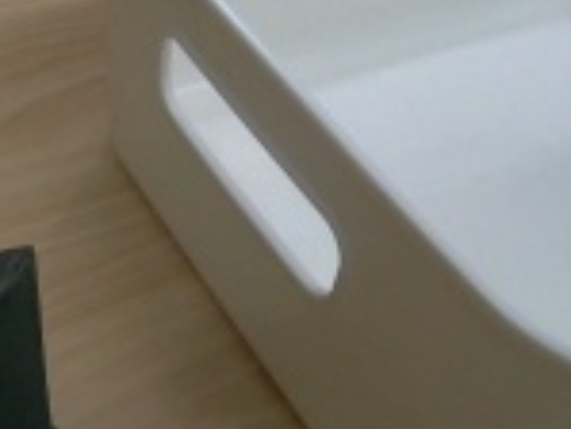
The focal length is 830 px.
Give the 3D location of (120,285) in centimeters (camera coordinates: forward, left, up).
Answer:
(23.2, 4.6, -2.0)

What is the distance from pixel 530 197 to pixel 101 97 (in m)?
0.149

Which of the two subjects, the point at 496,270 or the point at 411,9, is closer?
the point at 496,270

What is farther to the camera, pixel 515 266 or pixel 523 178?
pixel 523 178

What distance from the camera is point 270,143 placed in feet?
0.545

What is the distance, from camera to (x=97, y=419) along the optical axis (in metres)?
0.204

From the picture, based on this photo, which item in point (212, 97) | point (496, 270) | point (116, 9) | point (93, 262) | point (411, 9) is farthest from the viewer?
point (411, 9)

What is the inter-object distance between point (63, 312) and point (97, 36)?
0.120 metres

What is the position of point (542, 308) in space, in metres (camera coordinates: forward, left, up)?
(0.253, -0.079, -0.029)

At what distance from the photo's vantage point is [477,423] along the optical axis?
0.479ft

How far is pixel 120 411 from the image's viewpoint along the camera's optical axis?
0.206m

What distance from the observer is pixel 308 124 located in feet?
0.495

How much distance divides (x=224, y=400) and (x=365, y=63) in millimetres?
156

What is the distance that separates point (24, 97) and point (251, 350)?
0.118 m

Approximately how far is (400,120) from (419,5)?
2.43 inches

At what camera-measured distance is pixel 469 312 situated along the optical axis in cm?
13.2

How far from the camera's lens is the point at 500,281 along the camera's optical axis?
10.13 inches

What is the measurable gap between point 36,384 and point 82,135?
0.593ft

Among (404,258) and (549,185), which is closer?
(404,258)

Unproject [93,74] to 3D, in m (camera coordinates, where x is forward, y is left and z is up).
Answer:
(0.289, 0.066, 0.047)

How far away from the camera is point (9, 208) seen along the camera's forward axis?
24.3 cm

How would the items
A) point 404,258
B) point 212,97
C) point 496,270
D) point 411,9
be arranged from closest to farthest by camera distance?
point 404,258 < point 496,270 < point 212,97 < point 411,9

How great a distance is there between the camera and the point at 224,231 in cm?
20.5
